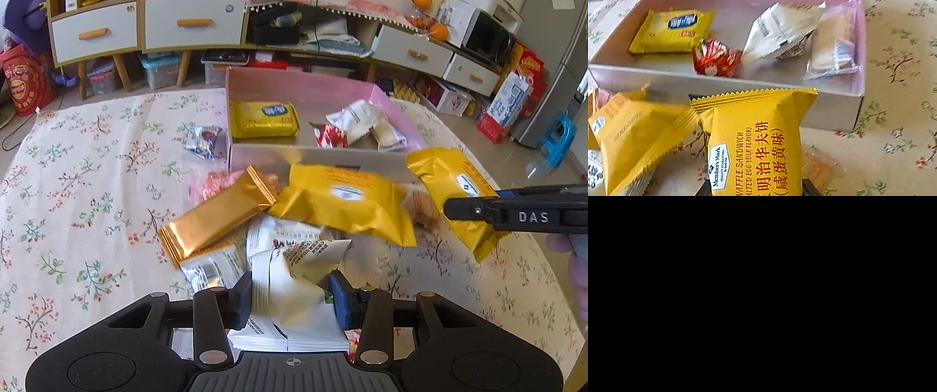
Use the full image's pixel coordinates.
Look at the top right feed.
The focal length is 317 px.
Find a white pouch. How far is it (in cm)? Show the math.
Location: (781, 29)
Endpoints: (745, 44), (823, 13)
Span in the image = √((823 - 745)² + (44 - 13)²) = 84 px
True span ≈ 7.9 cm
Depth = focal length · true span / span in the image = 317 · 7.9 / 84 = 29.8 cm
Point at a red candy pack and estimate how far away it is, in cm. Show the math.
Location: (715, 58)
Endpoints: (692, 55), (740, 59)
Span in the image = √((740 - 692)² + (59 - 55)²) = 48 px
True span ≈ 4.3 cm
Depth = focal length · true span / span in the image = 317 · 4.3 / 48 = 28.4 cm
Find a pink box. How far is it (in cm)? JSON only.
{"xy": [858, 96], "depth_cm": 22.1}
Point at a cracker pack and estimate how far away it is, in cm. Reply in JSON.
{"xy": [817, 165], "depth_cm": 21.6}
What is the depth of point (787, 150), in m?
0.12
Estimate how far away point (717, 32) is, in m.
0.36
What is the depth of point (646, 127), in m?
0.18
